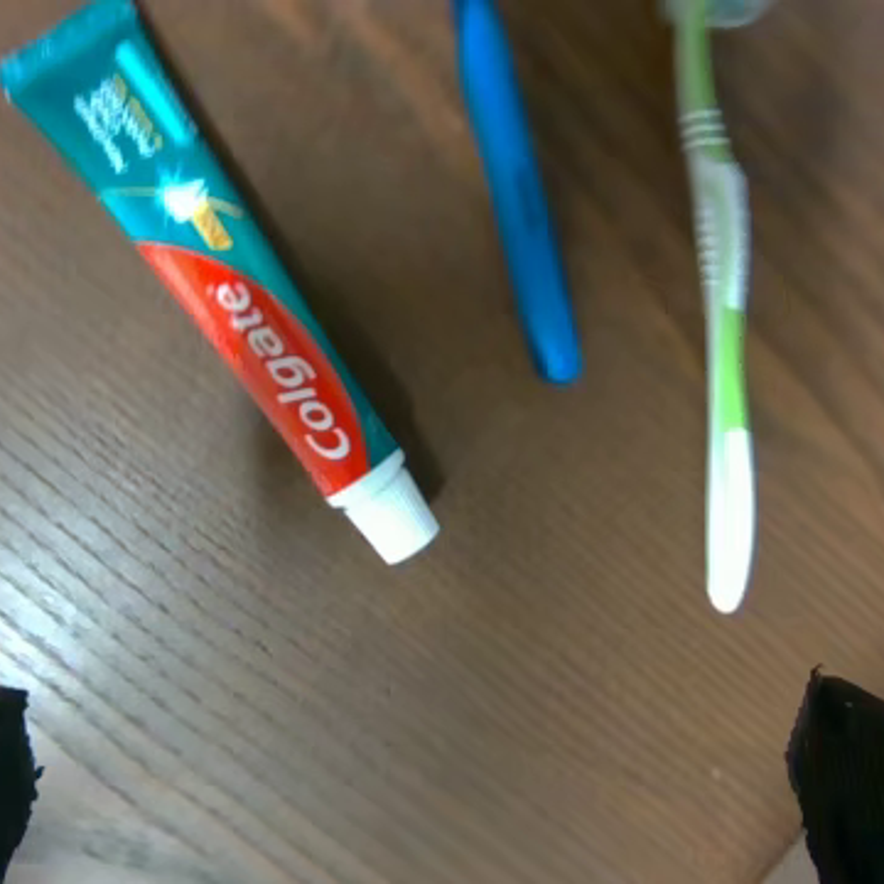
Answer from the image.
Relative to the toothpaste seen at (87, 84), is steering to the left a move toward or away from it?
Toward.
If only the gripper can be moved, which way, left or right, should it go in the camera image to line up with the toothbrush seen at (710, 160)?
Right.
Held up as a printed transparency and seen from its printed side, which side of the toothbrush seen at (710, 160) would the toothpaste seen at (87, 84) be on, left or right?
Left.
